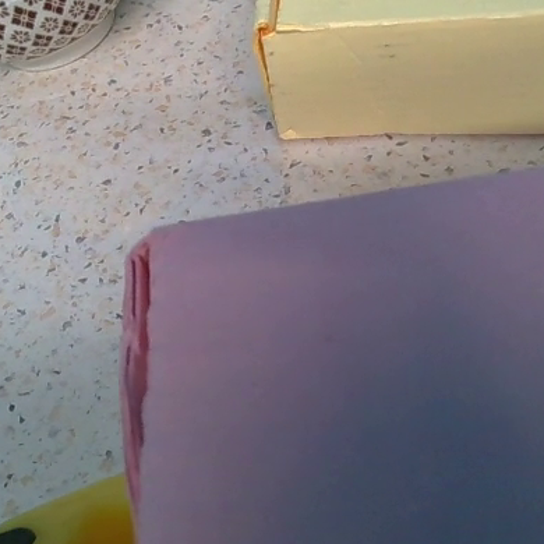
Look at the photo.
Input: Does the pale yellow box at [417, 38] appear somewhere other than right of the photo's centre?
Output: no
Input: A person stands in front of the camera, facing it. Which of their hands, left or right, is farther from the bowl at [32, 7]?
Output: left
